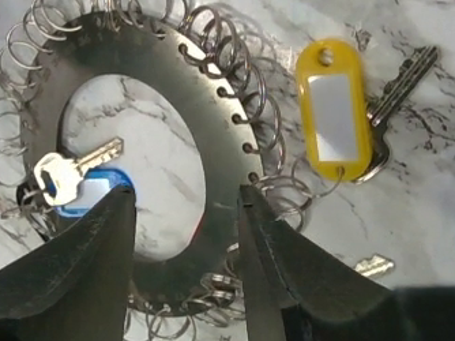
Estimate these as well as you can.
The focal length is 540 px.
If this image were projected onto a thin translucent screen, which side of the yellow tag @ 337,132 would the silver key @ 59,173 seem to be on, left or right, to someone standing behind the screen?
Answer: right
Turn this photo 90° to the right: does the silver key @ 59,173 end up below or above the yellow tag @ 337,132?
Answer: above
